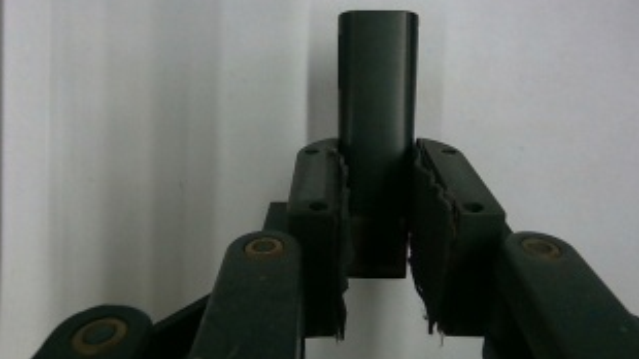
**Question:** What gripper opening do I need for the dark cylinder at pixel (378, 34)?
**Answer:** 1.5 cm

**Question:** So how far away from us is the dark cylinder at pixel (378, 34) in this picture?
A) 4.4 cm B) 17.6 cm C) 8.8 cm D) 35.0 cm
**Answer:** C)

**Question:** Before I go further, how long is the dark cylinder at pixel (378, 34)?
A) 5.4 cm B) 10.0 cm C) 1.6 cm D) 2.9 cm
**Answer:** A)

